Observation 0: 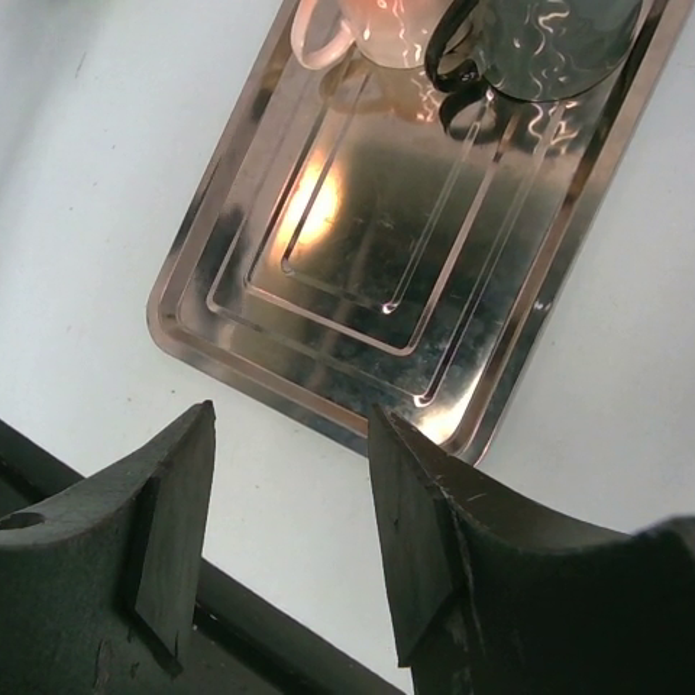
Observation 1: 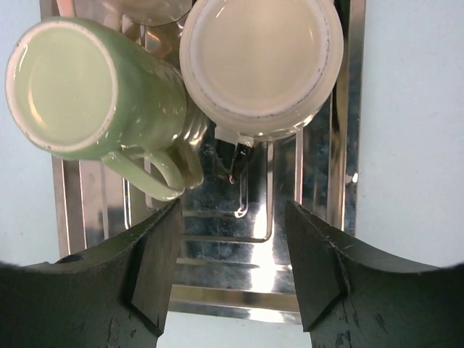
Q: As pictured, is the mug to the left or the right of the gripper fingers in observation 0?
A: right
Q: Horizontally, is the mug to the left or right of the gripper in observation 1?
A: left
